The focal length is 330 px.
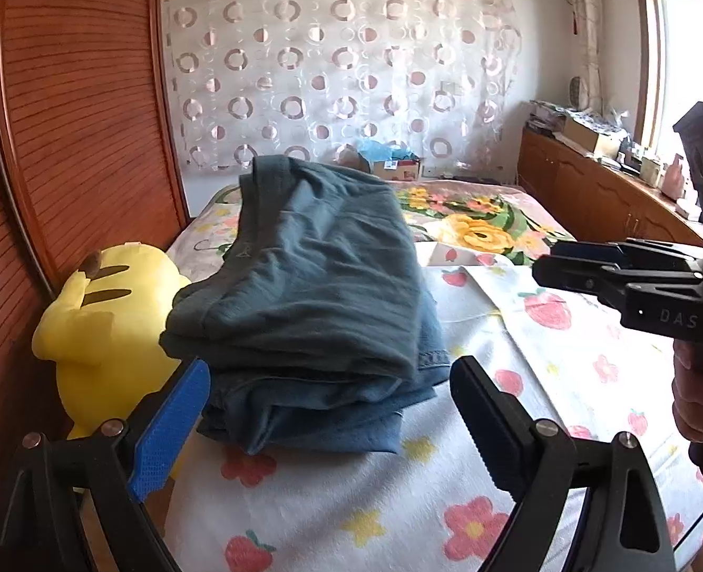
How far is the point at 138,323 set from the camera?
420 mm

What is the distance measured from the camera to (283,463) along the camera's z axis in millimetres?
230

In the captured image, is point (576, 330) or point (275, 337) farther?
point (576, 330)

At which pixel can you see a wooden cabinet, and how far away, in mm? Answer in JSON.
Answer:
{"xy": [601, 190], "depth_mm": 1393}

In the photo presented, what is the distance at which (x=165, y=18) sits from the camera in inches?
50.09

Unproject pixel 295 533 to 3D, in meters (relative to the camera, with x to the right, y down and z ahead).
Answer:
(-0.036, 0.179, 0.184)

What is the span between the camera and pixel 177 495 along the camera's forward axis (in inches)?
7.60

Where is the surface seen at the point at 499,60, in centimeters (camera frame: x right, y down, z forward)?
(104.8, -151.3, 167.5)

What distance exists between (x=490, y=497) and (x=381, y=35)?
2209 millimetres

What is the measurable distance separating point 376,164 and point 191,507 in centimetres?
196.9

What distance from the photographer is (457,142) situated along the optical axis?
2033 millimetres

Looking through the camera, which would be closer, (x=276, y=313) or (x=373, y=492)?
(x=276, y=313)

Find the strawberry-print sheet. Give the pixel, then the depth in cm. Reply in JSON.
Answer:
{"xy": [363, 517], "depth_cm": 19.6}

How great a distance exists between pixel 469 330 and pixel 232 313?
0.269 m

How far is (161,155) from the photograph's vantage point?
37.82 inches

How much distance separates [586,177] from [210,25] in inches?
96.36

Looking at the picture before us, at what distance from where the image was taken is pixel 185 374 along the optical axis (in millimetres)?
92

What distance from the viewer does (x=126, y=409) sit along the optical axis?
35.8 centimetres

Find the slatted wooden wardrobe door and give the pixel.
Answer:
(47, 132)

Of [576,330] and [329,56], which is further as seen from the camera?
[329,56]

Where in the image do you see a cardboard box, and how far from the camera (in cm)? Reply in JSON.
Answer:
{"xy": [395, 167], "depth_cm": 191.8}

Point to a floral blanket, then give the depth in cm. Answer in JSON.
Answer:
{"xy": [485, 227], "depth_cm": 120.1}

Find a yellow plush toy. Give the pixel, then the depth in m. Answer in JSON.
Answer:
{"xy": [105, 322], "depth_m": 0.376}
